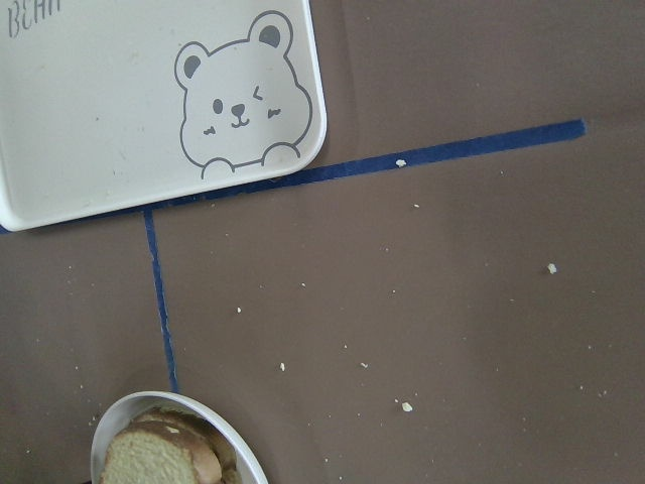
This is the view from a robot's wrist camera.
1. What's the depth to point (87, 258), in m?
0.433
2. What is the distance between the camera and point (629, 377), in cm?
25.0
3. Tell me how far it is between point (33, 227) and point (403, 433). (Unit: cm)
38.3
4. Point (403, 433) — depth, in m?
0.313
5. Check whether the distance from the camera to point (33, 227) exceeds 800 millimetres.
no
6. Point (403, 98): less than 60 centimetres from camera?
yes
